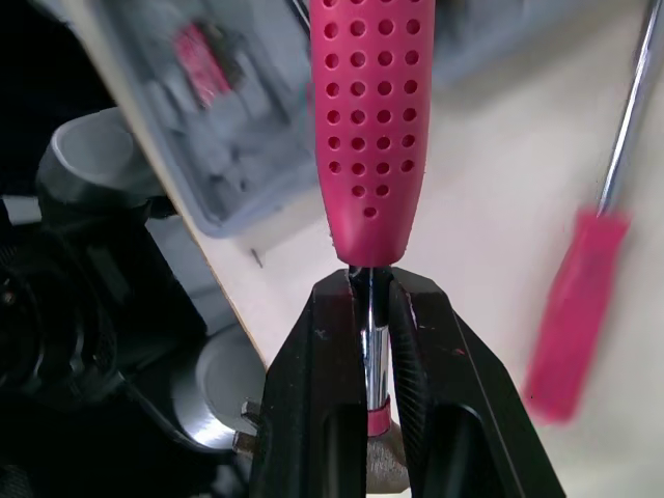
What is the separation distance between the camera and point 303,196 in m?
0.197

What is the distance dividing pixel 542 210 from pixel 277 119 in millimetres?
123

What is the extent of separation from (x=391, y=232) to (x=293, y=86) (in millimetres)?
129

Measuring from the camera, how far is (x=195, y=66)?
205 millimetres

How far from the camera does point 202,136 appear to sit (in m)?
0.210

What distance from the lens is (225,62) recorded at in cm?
20.0

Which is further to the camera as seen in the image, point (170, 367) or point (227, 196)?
point (170, 367)

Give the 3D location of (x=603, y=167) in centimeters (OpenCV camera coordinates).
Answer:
(10.2, -3.1, 15.2)

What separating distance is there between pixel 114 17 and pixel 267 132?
12.5 centimetres

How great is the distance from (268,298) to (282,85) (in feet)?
0.341

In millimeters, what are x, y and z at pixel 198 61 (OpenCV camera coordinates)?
(-68, -95, 204)

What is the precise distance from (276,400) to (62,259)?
28.1 cm

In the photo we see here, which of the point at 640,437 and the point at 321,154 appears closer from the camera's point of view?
the point at 321,154

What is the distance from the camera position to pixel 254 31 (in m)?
0.193

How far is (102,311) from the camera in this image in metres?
0.275

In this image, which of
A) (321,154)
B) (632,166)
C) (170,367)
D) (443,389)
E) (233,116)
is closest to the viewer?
(443,389)

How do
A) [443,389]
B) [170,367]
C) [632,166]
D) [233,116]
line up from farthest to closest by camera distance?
1. [170,367]
2. [233,116]
3. [632,166]
4. [443,389]

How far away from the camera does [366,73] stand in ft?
0.232

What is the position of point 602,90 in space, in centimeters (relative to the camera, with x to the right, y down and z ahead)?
(9.9, -5.9, 14.9)

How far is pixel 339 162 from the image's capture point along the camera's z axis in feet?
0.258

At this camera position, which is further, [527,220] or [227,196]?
[227,196]

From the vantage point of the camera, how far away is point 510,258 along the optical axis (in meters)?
0.167
